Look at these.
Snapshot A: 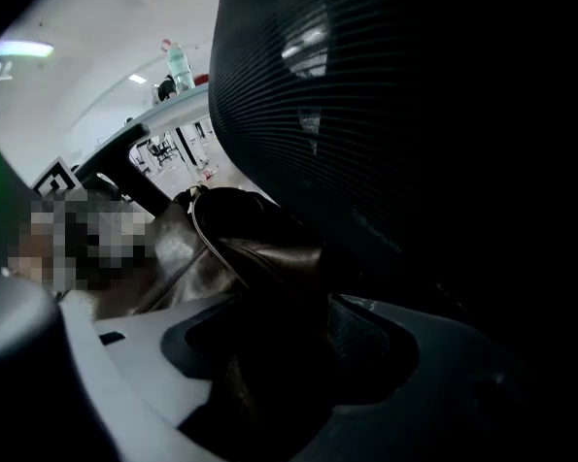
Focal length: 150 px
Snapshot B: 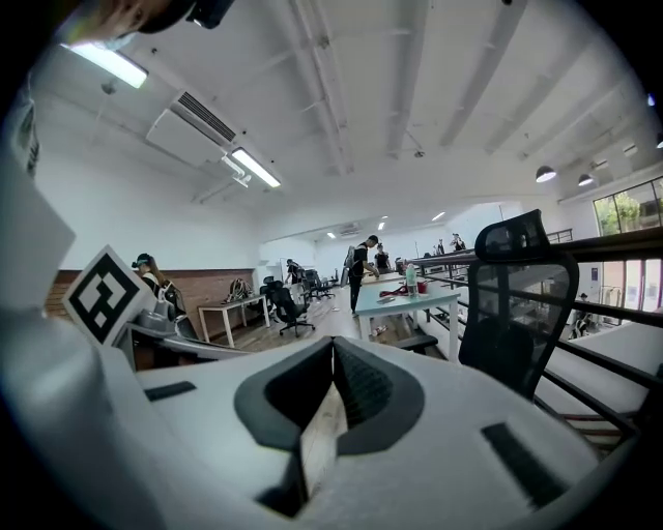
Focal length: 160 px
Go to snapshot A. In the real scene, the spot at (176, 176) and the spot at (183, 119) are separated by 2091 millimetres, point to point.
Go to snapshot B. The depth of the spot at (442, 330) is 1558 millimetres.
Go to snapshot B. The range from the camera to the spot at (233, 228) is 3396 millimetres.
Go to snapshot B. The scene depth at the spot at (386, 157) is 3185 millimetres.
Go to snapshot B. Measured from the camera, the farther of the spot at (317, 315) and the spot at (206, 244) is the spot at (317, 315).
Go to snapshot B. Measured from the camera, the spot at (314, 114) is 1932 millimetres away.
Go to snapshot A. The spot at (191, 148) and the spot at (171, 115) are 1610 millimetres apart.
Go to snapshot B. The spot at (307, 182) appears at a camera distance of 3769 millimetres.
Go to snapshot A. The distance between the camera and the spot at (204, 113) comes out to 501 millimetres.
